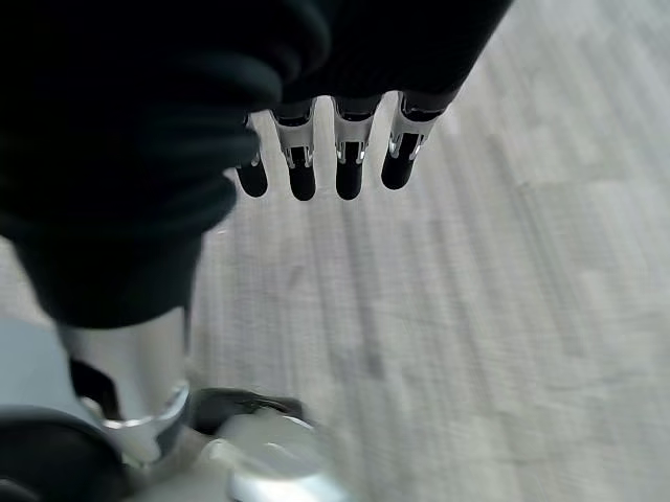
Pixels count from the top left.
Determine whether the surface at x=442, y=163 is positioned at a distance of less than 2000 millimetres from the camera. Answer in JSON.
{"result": true}
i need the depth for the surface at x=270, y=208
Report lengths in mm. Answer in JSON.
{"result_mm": 638}
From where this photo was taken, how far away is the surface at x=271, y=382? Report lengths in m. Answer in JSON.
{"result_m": 0.539}
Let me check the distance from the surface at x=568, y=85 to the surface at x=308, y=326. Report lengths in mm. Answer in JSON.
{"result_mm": 842}
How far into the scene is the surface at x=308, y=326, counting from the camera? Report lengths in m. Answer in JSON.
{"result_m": 0.567}
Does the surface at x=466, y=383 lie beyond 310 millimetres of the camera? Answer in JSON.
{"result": true}
